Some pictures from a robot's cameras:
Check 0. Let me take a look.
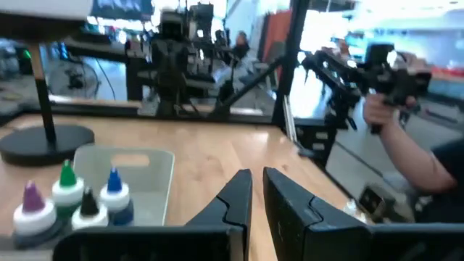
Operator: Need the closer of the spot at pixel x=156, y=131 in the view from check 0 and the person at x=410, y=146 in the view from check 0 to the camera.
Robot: The person at x=410, y=146 in the view from check 0 is in front.
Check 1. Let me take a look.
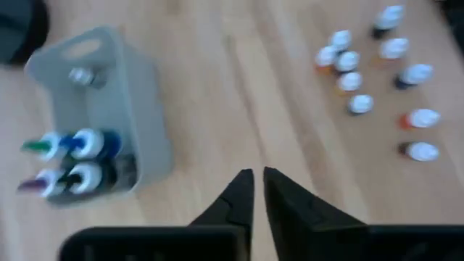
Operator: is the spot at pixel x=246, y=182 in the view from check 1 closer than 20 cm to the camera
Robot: Yes
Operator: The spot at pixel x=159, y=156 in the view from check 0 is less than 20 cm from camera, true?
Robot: No
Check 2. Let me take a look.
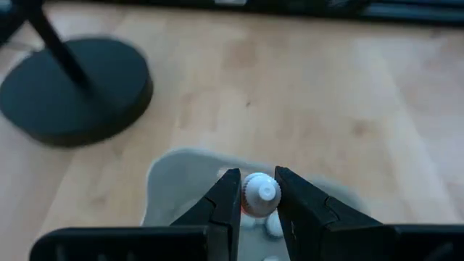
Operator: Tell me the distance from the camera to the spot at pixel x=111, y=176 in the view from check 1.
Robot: About 26.1 cm.
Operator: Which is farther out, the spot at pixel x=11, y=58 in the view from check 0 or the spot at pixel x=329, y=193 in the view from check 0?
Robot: The spot at pixel x=11, y=58 in the view from check 0 is more distant.
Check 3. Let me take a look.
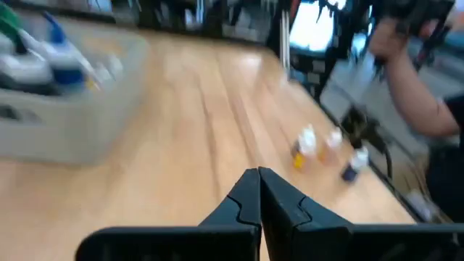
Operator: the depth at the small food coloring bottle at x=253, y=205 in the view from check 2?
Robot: 8.8 cm or so.
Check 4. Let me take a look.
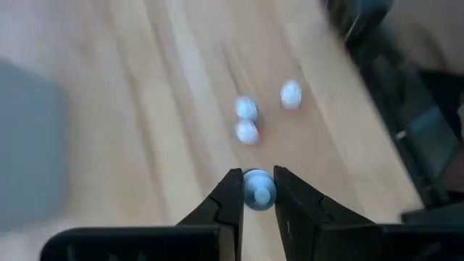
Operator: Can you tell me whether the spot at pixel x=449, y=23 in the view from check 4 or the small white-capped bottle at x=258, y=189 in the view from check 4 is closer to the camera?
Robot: It's the small white-capped bottle at x=258, y=189 in the view from check 4.
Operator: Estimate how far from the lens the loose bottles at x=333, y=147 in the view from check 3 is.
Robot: The depth is 31.7 cm.
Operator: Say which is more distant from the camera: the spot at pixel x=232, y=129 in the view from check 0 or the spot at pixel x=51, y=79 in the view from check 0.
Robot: The spot at pixel x=51, y=79 in the view from check 0 is the more distant one.
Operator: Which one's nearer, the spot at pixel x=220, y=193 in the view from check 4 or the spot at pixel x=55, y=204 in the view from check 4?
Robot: That would be the spot at pixel x=220, y=193 in the view from check 4.
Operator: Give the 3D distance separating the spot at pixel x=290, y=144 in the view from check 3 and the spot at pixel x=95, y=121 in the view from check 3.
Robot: ~26.6 cm
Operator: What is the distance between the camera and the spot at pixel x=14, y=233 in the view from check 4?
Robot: Maybe 28.3 cm.
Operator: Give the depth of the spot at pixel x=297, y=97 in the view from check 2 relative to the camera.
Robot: Somewhere near 28.7 cm.
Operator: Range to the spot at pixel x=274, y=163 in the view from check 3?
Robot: Roughly 32.1 cm.
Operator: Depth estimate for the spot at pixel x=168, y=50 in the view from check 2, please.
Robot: Depth: 32.5 cm.
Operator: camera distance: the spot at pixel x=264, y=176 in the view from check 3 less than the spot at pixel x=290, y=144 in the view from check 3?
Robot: Yes
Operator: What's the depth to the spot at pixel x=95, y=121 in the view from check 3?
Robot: Looks like 22.2 cm.
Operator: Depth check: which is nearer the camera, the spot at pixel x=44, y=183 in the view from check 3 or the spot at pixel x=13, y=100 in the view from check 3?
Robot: the spot at pixel x=13, y=100 in the view from check 3
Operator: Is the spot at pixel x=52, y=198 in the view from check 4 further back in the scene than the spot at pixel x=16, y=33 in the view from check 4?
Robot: No
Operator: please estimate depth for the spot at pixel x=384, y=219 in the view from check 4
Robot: Looks like 20.0 cm.
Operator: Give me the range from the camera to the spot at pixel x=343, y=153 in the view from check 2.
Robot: Depth: 24.6 cm.
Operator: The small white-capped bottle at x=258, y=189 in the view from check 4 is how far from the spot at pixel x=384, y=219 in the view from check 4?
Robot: Approximately 16.8 cm.
